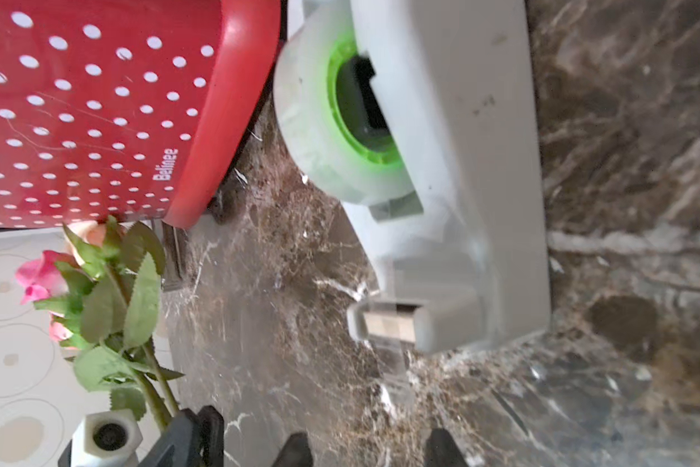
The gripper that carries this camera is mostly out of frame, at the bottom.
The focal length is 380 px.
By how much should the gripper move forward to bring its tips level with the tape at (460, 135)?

2.8 cm

